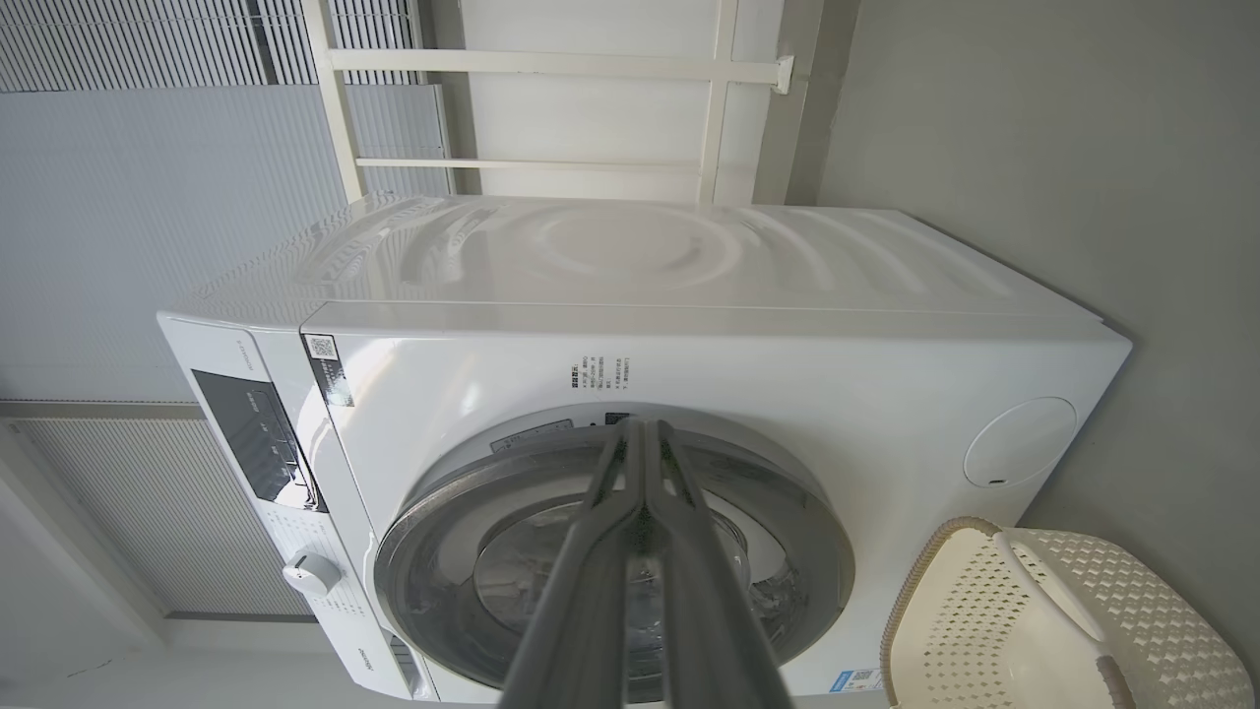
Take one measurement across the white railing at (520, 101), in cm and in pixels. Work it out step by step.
Actual span: about 72.7 cm
Edge pixels: (323, 101), (725, 101)
Span in the image = 725 - 323 = 402 px
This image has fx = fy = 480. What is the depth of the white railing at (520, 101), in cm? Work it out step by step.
Depth = focal length * actual span / span in the image = 480 * 72.7 / 402 = 86.8 cm
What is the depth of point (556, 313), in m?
0.37
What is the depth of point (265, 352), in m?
0.35
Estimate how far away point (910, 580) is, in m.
0.47
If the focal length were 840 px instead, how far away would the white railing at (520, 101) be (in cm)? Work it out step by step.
Depth = focal length * actual span / span in the image = 840 * 72.7 / 402 = 151.9 cm
